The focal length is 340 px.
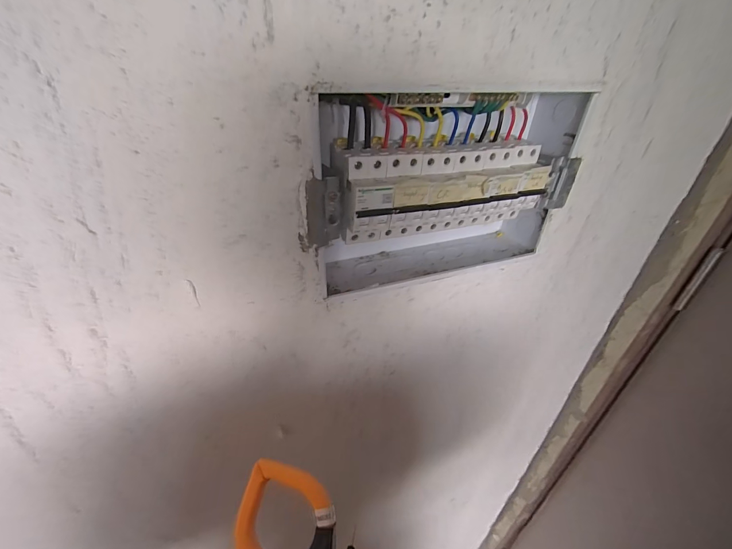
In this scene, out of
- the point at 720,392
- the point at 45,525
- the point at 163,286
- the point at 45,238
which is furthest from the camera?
the point at 720,392

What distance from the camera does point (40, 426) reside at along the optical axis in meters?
0.281

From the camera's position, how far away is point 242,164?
0.240m

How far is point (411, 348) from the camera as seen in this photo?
0.429 meters

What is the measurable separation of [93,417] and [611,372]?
788 millimetres

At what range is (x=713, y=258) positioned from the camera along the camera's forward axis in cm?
48.8

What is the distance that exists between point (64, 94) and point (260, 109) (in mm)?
103

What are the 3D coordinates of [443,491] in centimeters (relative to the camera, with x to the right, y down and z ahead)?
(17.4, 48.9, 75.7)

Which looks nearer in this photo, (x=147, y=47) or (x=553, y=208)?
(x=147, y=47)

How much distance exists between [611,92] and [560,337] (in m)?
0.394

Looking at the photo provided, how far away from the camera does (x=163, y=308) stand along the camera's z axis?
0.272 m

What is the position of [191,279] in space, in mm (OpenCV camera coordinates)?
(-140, 4, 269)

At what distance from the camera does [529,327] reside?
0.531 meters

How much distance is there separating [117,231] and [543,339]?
0.590 metres

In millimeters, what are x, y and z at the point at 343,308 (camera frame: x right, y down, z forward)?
(-23, 35, 349)

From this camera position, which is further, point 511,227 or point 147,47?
point 511,227

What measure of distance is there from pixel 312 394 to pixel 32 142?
1.087ft

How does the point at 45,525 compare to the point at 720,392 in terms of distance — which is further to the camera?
the point at 720,392

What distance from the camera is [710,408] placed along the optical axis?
1.709ft

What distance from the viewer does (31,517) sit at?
13.17 inches

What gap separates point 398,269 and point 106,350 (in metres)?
0.285

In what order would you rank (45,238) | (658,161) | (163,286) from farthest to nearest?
(658,161) > (163,286) > (45,238)

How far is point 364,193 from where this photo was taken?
286 mm
